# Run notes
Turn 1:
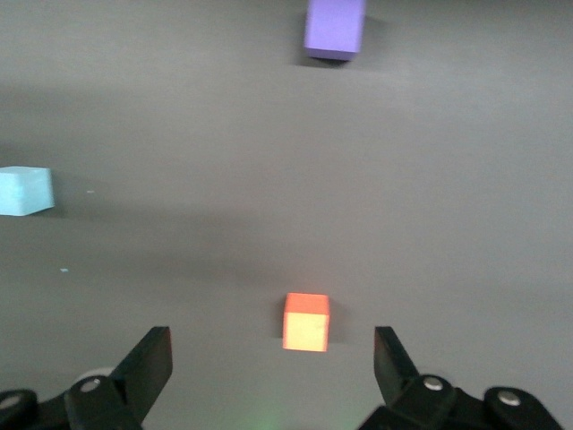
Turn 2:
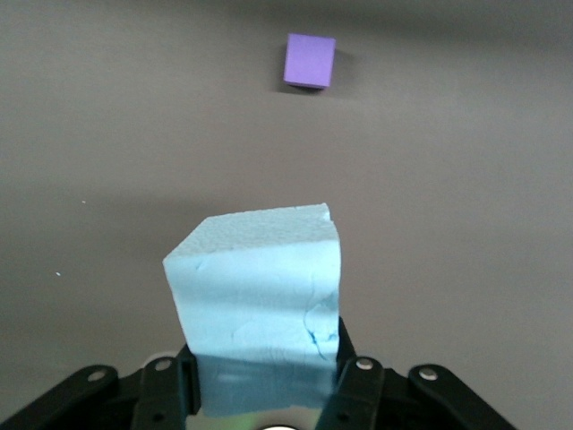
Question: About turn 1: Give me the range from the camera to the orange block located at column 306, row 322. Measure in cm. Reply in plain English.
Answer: I'd say 50.8 cm.

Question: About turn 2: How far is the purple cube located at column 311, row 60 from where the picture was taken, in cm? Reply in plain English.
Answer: Maybe 46.1 cm.

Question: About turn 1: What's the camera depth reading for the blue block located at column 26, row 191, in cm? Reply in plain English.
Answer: The camera is 50.3 cm from the blue block located at column 26, row 191.

